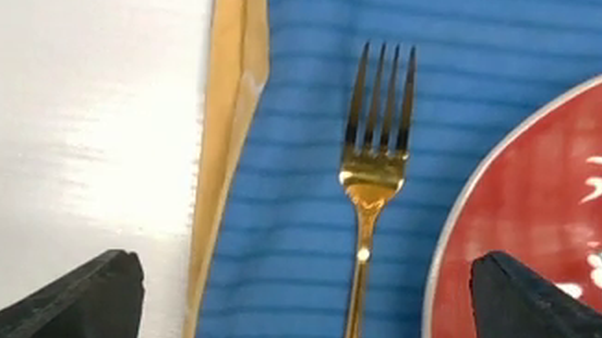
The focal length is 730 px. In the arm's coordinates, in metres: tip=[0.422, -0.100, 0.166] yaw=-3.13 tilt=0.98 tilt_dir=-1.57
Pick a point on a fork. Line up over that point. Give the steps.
Fork: at (362, 303)
Going straight down, the gripper lands at: (315, 258)
Offset right in the image ≈ 0.018 m
Offset up in the image ≈ -0.018 m
Image right, in the arm's axes = (cos(yaw), sin(yaw)) = (cos(-3.13), sin(-3.13)) = (-1.000, -0.012)
Image up, in the arm's axes = (-sin(yaw), cos(yaw)) = (0.012, -1.000)
Move = offset right * image right + offset up * image up = 0.018 * (-1.000, -0.012) + (-0.018) * (0.012, -1.000) = (-0.018, 0.018) m
Target = tip + move = (0.422, -0.100) + (-0.018, 0.018) = (0.404, -0.082) m
Distance to move = sqrt((-0.018)^2 + 0.018^2) = 0.025 m
Lined up before moving (within 0.02 m)? 0.025 >= 0.02, so no
